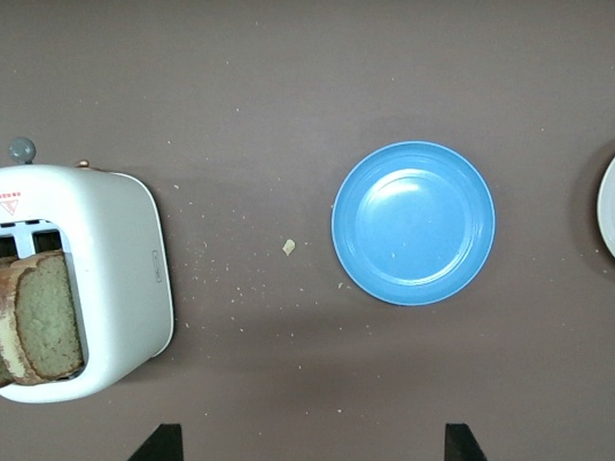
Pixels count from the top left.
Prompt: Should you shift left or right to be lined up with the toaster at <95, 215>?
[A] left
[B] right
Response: A

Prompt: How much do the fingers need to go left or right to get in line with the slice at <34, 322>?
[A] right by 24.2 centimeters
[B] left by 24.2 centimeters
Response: B

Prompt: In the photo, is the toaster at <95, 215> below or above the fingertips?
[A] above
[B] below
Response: A

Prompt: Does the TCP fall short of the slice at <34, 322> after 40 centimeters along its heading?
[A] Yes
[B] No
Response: B

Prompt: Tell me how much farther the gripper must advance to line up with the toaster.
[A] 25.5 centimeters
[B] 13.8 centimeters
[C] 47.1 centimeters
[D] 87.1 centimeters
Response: A

